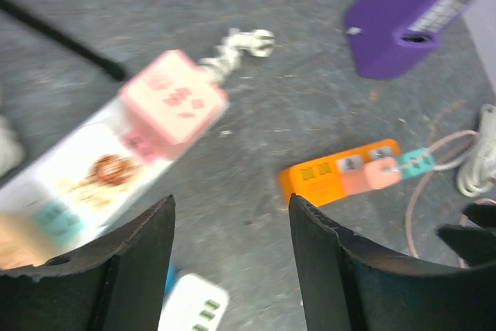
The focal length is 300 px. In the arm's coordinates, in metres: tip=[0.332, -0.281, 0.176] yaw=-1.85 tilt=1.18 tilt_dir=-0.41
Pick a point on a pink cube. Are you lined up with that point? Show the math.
Pink cube: at (172, 96)
Spot straight below the gripper: (185, 227)
Gap right in the image ≈ -0.027 m
Gap up in the image ≈ 0.091 m
Image right, in the arm's axes = (cos(yaw), sin(yaw)) = (cos(-1.85), sin(-1.85)) = (-0.276, -0.961)
Image up, in the arm's axes = (-sin(yaw), cos(yaw)) = (0.961, -0.276)
Move = gap right × image right + gap up × image up = -0.027 × (-0.276, -0.961) + 0.091 × (0.961, -0.276) = (0.095, 0.001) m
Target = tip + move = (0.332, -0.281) + (0.095, 0.001) = (0.427, -0.280) m
Length of the move = √(0.095² + 0.001²) = 0.095 m
Lined up (within 0.02 m)? 0.095 ≥ 0.02, so no
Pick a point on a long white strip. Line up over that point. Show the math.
Long white strip: at (78, 185)
Spot straight below the gripper: (185, 227)
Gap right in the image ≈ -0.084 m
Gap up in the image ≈ 0.018 m
Image right, in the arm's axes = (cos(yaw), sin(yaw)) = (cos(-1.85), sin(-1.85)) = (-0.276, -0.961)
Image up, in the arm's axes = (-sin(yaw), cos(yaw)) = (0.961, -0.276)
Move = gap right × image right + gap up × image up = -0.084 × (-0.276, -0.961) + 0.018 × (0.961, -0.276) = (0.040, 0.076) m
Target = tip + move = (0.332, -0.281) + (0.040, 0.076) = (0.372, -0.205) m
Length of the move = √(0.040² + 0.076²) = 0.086 m
Lined up to begin with (within 0.02 m)? 0.086 ≥ 0.02, so no
